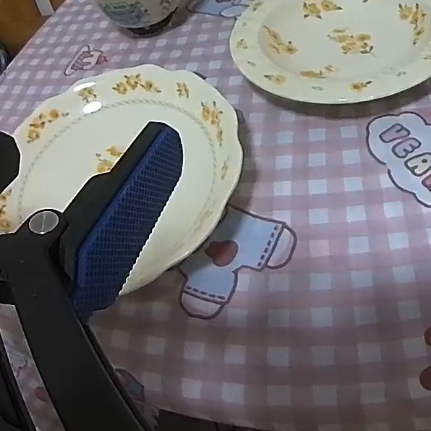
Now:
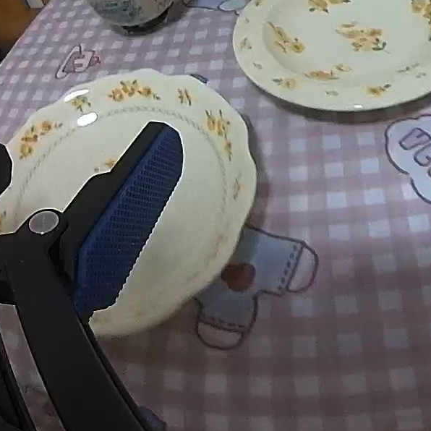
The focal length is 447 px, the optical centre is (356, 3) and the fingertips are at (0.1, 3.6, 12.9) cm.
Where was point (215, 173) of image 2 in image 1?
[207, 159]
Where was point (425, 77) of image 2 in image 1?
[405, 75]
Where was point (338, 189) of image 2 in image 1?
[319, 176]
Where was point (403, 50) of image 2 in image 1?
[389, 54]
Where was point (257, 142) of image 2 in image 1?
[247, 132]
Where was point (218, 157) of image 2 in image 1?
[210, 144]
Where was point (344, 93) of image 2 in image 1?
[329, 88]
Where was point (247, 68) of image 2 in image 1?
[242, 66]
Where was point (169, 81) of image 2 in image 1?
[170, 75]
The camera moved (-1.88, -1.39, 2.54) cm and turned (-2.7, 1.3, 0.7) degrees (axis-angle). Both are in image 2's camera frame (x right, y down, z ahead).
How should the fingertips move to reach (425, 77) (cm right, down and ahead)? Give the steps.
Same point in image 1: (405, 75)
Lens distortion: small
With the camera's turn undone = (405, 75) rotated by (2.7, -1.3, -0.7) degrees = (395, 53)
Parallax in x = 395 − 425 = -30 px
Pixels from centre = 395 − 356 = 39 px
Depth = (focal length × move right − pixels from centre × move ahead) ÷ parallax = (447 × (-1.88) − 39 × 2.54) ÷ (-30) = (-840.36 − 99.06) ÷ (-30) = -939.42 ÷ (-30) = 31.3 cm
Right of the camera = (x − centre x) × depth ÷ focal length = (425 − 356) × 31.3 ÷ 447 = 4.8 cm
Down from the camera = (y − centre y) × depth ÷ focal length = (77 − 3) × 31.3 ÷ 447 = 5.2 cm
From the fingertips = (right, down, depth) − fingertips = (4.8, 5.2, 31.3) − (0.1, 3.6, 12.9) = (4.7, 1.6, 18.4) cm
Between the fingers? no
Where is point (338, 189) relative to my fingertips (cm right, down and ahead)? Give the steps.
Same point in image 1: (319, 176)
Lens distortion: noticeable, but triangulation still works here
With the camera's turn undone = (319, 176) rotated by (2.7, -1.3, -0.7) degrees = (311, 153)
Parallax in y = 153 − 189 = -36 px
Pixels from centre = 153 − 3 = 150 px
Depth = (focal length × move down − pixels from centre × move ahead) ÷ parallax = (447 × (-1.39) − 150 × 2.54) ÷ (-36) = (-621.33 − 381) ÷ (-36) = -1002.33 ÷ (-36) = 27.8 cm
Right of the camera ≈ -1.2 cm
Down from the camera ≈ 12.3 cm
From the fingertips = (right, down, depth) − fingertips = (-1.2, 12.3, 27.8) − (0.1, 3.6, 12.9) = (-1.3, 8.7, 14.9) cm
Between the fingers? no
